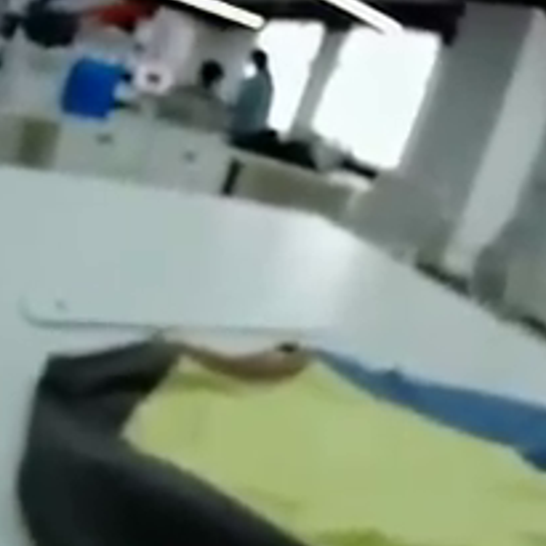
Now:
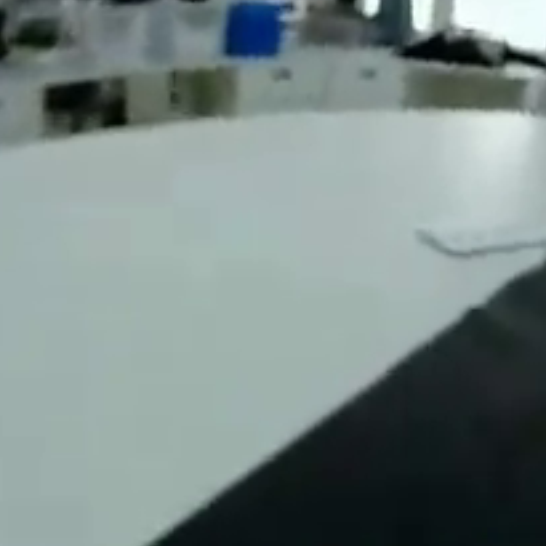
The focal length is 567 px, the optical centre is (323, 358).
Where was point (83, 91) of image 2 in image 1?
out of view
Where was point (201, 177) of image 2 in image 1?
out of view
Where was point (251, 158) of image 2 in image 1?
out of view
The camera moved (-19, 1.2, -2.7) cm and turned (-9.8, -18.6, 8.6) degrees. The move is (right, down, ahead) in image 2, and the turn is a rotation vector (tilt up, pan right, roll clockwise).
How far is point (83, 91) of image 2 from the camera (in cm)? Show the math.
Match in image 1: out of view, so can't triangulate
Depth ≈ 396.0 cm
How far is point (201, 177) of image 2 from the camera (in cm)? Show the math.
Match in image 1: out of view, so can't triangulate
Depth ≈ 57.9 cm
